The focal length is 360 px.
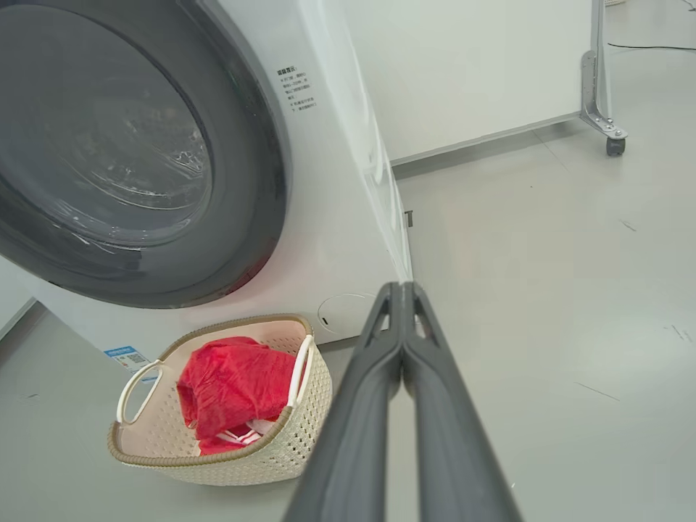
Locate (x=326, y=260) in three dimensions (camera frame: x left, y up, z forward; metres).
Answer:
(0.032, 0.000, 0.555)

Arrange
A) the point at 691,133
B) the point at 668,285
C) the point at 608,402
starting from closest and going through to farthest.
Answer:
1. the point at 608,402
2. the point at 668,285
3. the point at 691,133

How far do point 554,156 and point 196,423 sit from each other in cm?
105.3

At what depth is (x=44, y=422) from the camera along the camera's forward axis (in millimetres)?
856

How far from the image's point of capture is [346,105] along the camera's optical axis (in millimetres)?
489

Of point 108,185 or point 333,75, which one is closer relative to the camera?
point 333,75

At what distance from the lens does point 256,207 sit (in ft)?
1.518

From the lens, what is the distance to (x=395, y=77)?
97.4 centimetres

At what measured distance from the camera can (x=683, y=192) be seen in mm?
664

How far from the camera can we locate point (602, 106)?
0.933 metres

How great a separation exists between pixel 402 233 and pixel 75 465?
2.680 ft

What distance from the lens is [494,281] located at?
67.7 cm

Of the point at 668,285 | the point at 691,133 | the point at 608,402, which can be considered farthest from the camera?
the point at 691,133

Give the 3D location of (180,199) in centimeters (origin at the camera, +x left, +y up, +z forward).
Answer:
(24.1, 8.9, 54.9)

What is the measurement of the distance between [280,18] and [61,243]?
453 mm

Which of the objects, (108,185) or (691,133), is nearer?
(108,185)

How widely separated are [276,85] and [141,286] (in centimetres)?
35.6

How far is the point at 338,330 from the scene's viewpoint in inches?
25.45

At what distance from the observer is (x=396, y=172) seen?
121.6 cm

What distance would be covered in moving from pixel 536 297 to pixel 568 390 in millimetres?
192

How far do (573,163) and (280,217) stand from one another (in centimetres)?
83.7

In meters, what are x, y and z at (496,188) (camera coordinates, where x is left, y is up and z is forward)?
(-0.405, 0.200, 0.946)

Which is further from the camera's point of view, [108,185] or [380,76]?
[380,76]
